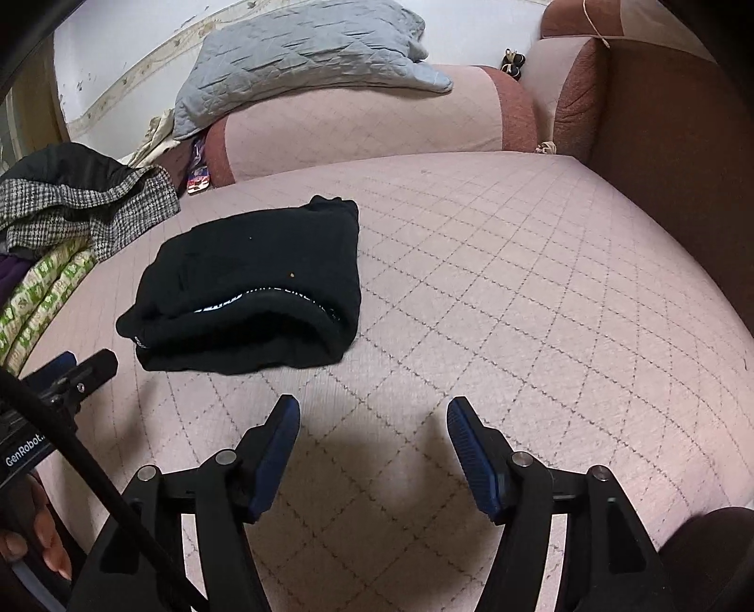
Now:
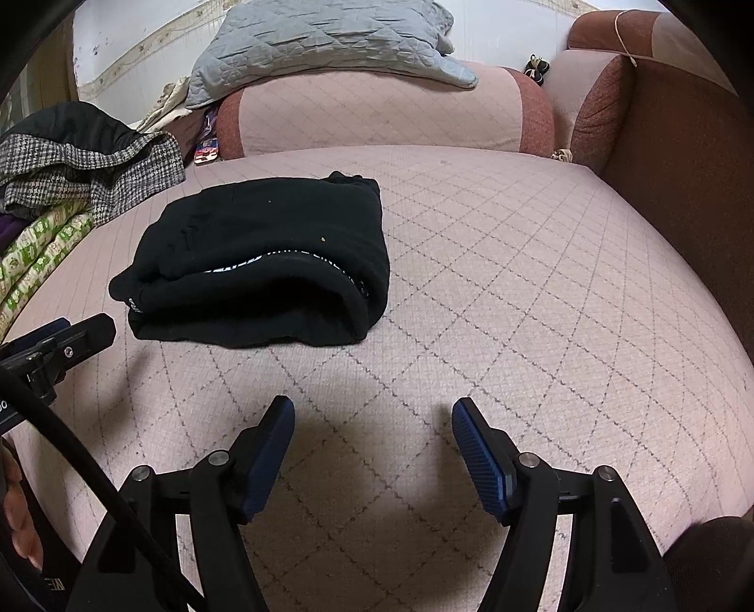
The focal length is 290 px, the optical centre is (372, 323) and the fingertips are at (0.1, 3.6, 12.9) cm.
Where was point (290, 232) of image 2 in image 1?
[265, 270]
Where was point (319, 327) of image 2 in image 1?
[301, 351]
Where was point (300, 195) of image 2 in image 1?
[277, 230]
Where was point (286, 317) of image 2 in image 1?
[273, 343]
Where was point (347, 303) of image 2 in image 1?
[318, 330]
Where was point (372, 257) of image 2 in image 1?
[339, 286]
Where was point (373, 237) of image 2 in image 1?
[340, 266]
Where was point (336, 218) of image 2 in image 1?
[306, 251]
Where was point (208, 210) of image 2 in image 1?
[198, 249]
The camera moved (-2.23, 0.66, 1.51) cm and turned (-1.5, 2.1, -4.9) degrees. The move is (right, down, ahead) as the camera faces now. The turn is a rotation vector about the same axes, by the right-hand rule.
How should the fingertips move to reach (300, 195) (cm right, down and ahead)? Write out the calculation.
Same point in image 1: (277, 230)
Lens distortion: small
Corrected for the turn = (277, 230) rotated by (1.5, -2.1, 4.9) degrees = (273, 212)
Disparity in x = 273 - 300 = -27 px
Pixels from centre = 273 - 372 = -99 px
Depth = (focal length * move right - pixels from centre * move ahead) / disparity = (290 * (-2.23) - (-99) * 1.51) / (-27) = (-646.7 - (-149.49)) / (-27) = -497.21 / (-27) = 18.4 cm
Right of the camera ~ -5.0 cm
Down from the camera ~ -9.0 cm
From the fingertips = (right, down, depth) - fingertips = (-5.0, -9.0, 18.4) - (0.1, 3.6, 12.9) = (-5.1, -12.6, 5.5) cm
Between the fingers? no
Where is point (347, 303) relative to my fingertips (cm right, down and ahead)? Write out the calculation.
Same point in image 1: (318, 330)
Lens distortion: small
Corrected for the turn = (318, 330) rotated by (1.5, -2.1, 4.9) degrees = (307, 317)
Disparity in x = 307 - 347 = -40 px
Pixels from centre = 307 - 372 = -65 px
Depth = (focal length * move right - pixels from centre * move ahead) / disparity = (290 * (-2.23) - (-65) * 1.51) / (-40) = (-646.7 - (-98.15)) / (-40) = -548.55 / (-40) = 13.7 cm
Right of the camera = (x - centre x) * depth / focal length = (347 - 372) * 13.7 / 290 = -1.2 cm
Down from the camera = (y - centre y) * depth / focal length = (303 - 323) * 13.7 / 290 = -0.9 cm
From the fingertips = (right, down, depth) - fingertips = (-1.2, -0.9, 13.7) - (0.1, 3.6, 12.9) = (-1.3, -4.5, 0.8) cm
Between the fingers? no
